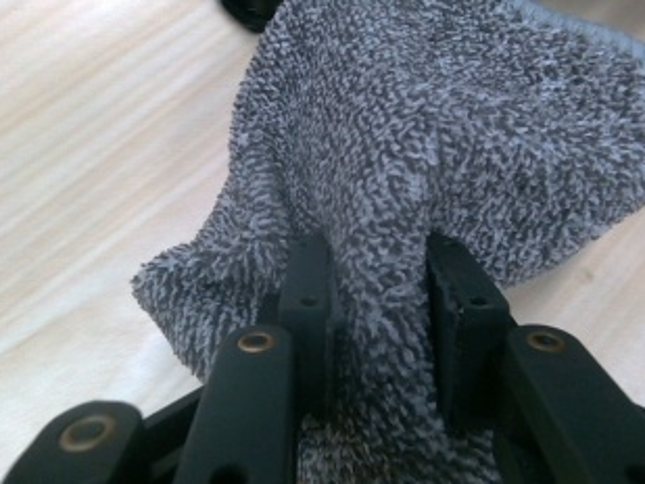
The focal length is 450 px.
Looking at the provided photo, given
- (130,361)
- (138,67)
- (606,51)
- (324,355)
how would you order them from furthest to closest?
1. (138,67)
2. (130,361)
3. (606,51)
4. (324,355)

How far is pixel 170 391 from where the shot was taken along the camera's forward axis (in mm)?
137

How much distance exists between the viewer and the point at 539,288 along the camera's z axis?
0.15 metres

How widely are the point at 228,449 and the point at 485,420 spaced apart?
4.4cm

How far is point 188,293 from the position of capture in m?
0.09

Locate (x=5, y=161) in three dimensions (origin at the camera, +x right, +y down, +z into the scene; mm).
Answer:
(-103, -26, 149)

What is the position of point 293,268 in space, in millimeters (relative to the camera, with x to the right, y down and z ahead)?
(-5, 5, 81)

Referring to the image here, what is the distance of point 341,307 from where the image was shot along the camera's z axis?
3.11 inches

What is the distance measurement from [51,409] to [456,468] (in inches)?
4.62

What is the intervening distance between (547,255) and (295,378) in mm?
63

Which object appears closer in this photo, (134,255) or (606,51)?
(606,51)

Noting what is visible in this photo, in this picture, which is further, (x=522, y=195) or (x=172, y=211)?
(x=172, y=211)

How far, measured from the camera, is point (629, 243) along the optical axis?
15.9 cm

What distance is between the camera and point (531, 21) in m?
0.10

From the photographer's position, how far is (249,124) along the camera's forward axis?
0.374 ft

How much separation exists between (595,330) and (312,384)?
0.12 m

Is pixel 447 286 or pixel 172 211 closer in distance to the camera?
pixel 447 286

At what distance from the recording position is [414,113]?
87mm

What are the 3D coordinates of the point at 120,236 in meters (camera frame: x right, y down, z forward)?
(-0.065, -0.002, 0.146)

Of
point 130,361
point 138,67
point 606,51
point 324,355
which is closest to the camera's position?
point 324,355

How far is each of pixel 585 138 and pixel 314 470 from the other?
3.32 inches

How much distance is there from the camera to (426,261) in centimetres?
8.2
